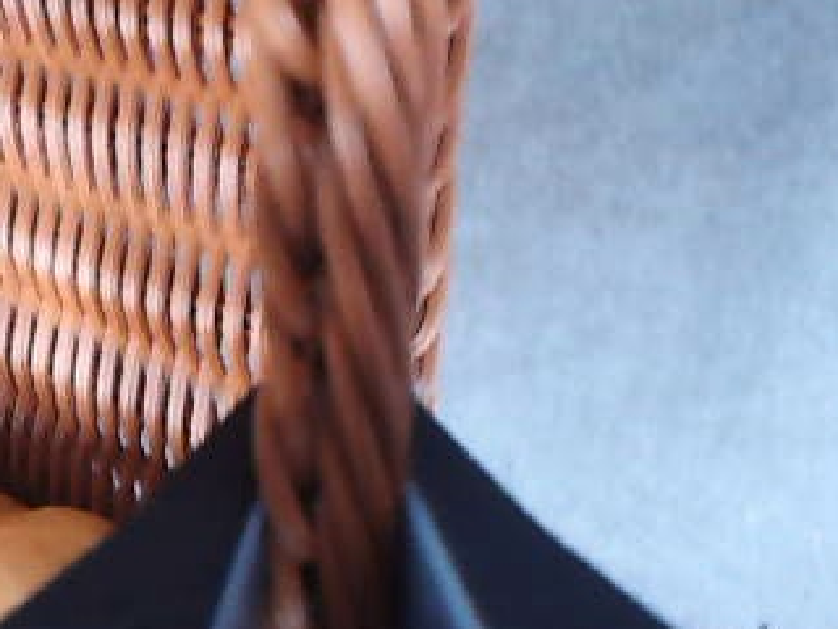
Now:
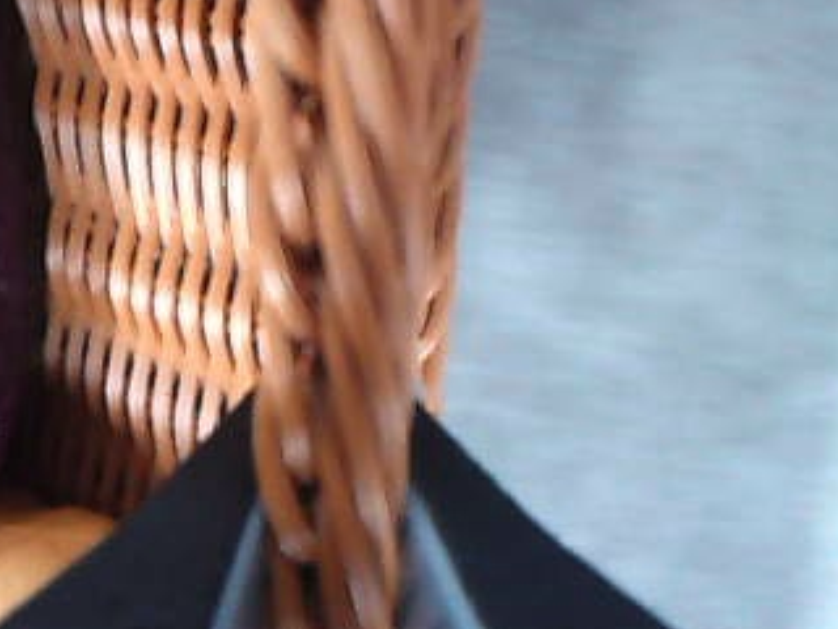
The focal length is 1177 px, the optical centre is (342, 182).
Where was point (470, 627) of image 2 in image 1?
on the gripper
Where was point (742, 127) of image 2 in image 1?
out of view
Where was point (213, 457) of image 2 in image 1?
on the gripper
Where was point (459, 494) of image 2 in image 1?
on the gripper
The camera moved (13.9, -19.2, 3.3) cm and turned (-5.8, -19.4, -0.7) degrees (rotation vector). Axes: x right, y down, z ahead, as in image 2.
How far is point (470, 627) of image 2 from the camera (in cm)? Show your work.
In image 1: it moves with the camera, so can't triangulate
Depth: about 8.1 cm
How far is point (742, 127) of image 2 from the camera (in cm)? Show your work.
In image 1: out of view, so can't triangulate
Depth: about 15.2 cm
